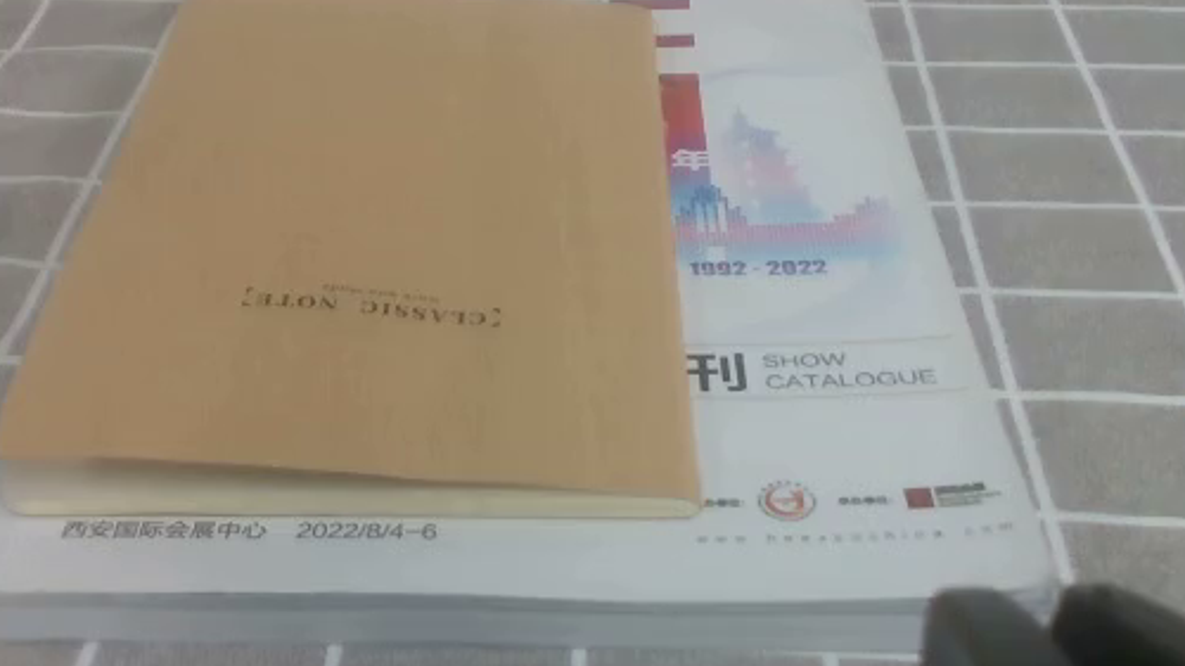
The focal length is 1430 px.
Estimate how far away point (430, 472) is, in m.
0.281
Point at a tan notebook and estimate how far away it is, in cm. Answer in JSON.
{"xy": [382, 233], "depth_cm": 33.8}
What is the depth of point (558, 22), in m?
0.414
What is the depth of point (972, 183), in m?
0.383
